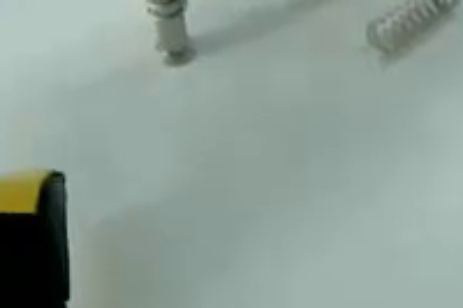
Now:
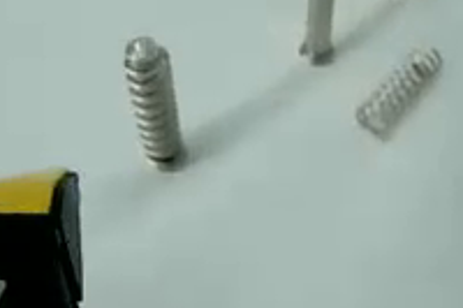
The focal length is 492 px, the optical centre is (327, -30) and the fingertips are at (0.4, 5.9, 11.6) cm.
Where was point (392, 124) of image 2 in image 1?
[402, 46]
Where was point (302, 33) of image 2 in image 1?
out of view
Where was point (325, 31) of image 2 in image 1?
out of view
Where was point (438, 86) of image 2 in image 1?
[454, 18]
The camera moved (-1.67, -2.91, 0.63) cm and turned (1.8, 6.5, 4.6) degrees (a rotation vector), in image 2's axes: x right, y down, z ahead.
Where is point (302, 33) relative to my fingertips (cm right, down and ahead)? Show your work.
Match in image 1: out of view, so can't triangulate
Depth by eye ≈ 25.4 cm
Right of the camera = (x - centre x) · depth / focal length = (302 - 327) · 25.4 / 492 = -1.3 cm
Down from the camera = (y - centre y) · depth / focal length = (33 - (-30)) · 25.4 / 492 = 3.3 cm
Offset = (right, down, depth) - fingertips = (-1.3, 3.3, 25.4) - (0.4, 5.9, 11.6) = (-1.7, -2.6, 13.8) cm
Would the fingertips close on that exact spot? no
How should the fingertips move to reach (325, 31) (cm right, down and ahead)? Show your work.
Match in image 1: out of view, so can't triangulate
Depth by eye ≈ 22.9 cm
Right of the camera = (x - centre x) · depth / focal length = (325 - 327) · 22.9 / 492 = -0.1 cm
Down from the camera = (y - centre y) · depth / focal length = (31 - (-30)) · 22.9 / 492 = 2.8 cm
Offset = (right, down, depth) - fingertips = (-0.1, 2.8, 22.9) - (0.4, 5.9, 11.6) = (-0.5, -3.1, 11.3) cm
Would the fingertips close on that exact spot? no
